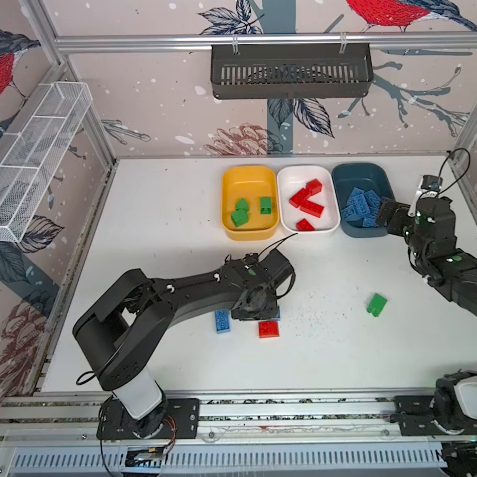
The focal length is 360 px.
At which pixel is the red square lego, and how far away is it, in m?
(314, 186), 1.115 m
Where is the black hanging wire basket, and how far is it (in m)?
(339, 75), 1.078 m
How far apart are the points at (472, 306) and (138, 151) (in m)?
1.079
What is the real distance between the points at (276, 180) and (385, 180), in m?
0.327
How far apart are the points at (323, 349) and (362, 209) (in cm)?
39.7
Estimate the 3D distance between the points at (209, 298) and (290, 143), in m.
0.786
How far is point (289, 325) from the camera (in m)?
0.872
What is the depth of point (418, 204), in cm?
66.8
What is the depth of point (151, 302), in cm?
49.4
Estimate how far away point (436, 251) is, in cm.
65.0
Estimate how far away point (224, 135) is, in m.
1.222
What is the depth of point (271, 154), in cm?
126.8
